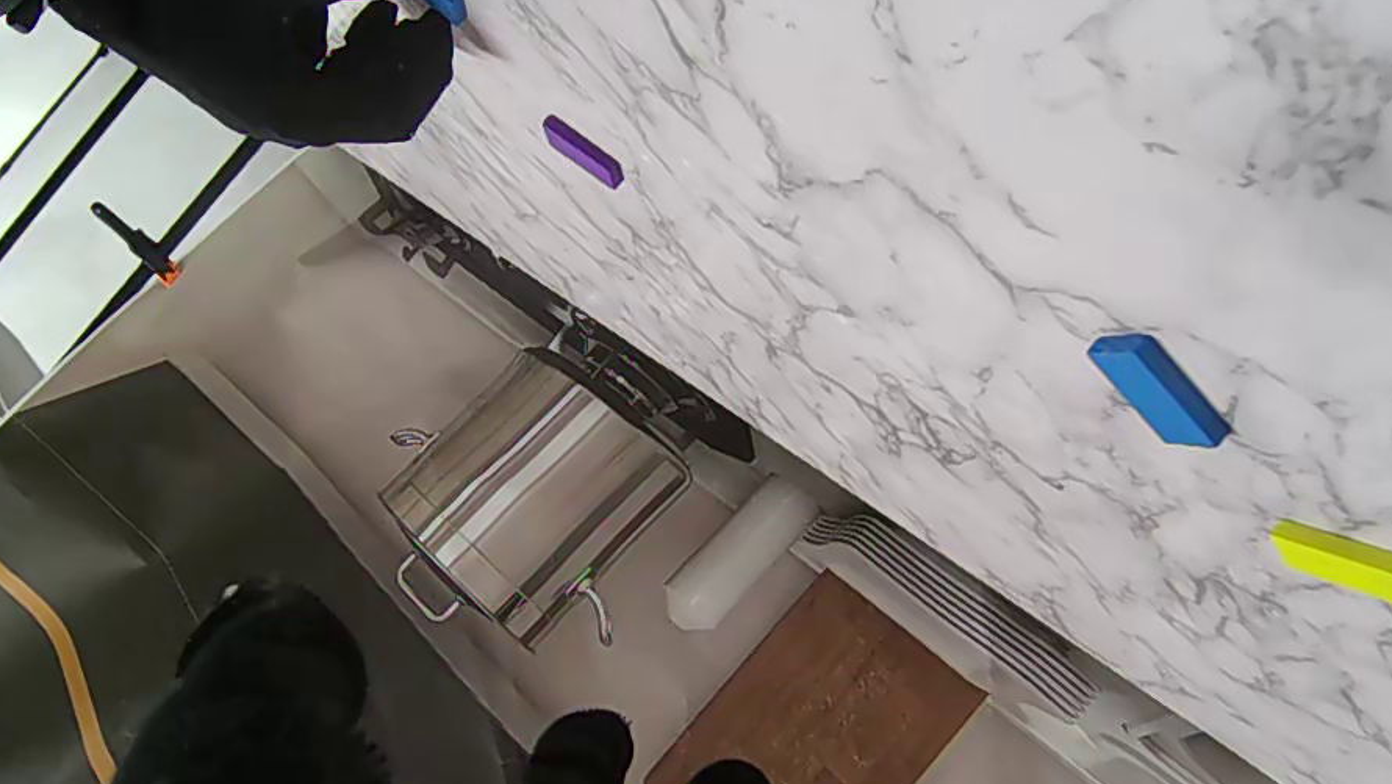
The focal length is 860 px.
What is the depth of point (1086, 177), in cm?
20.4
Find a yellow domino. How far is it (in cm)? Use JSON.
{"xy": [1361, 567], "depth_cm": 25.3}
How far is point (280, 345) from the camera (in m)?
1.062
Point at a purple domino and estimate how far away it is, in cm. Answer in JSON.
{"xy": [562, 136], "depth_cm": 41.9}
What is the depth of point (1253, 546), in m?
0.305
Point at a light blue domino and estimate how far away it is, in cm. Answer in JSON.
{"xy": [1133, 359], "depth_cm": 24.5}
